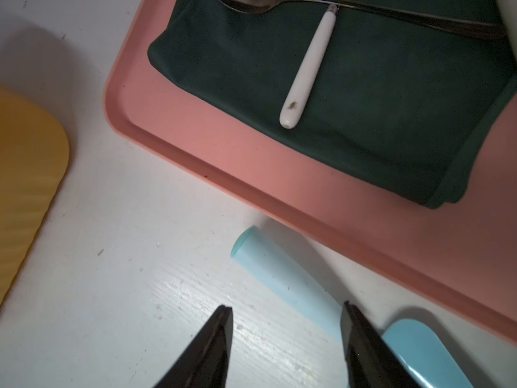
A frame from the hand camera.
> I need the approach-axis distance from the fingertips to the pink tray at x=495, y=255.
About 1.9 in
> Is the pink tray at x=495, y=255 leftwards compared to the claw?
No
